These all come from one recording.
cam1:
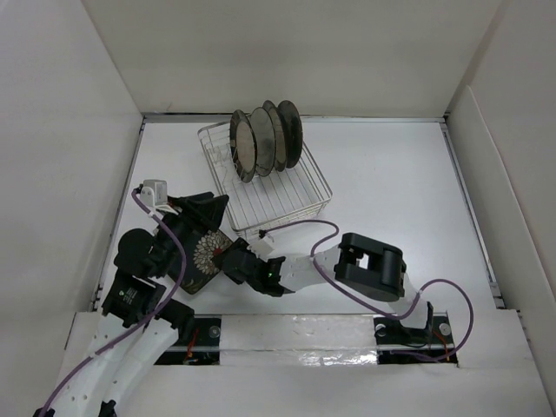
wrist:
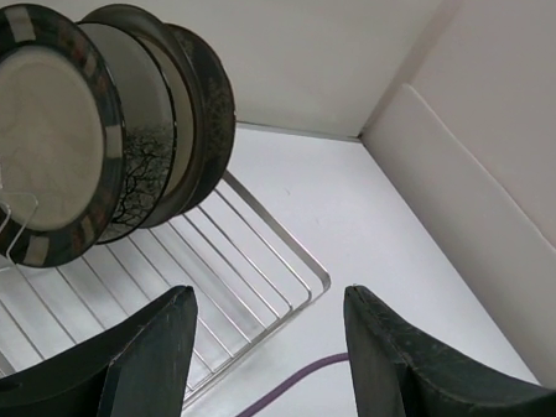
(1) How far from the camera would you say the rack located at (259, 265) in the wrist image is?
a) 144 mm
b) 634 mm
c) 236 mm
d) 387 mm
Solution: b
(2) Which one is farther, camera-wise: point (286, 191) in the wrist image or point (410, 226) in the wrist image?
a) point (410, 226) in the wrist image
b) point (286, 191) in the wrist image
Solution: a
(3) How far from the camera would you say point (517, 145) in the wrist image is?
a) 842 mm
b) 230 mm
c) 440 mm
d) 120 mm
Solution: a
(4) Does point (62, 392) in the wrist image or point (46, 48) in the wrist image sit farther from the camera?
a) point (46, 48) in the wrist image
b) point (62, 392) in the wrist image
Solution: a
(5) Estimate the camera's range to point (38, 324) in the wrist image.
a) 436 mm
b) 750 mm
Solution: a
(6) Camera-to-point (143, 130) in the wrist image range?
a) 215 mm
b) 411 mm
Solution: b
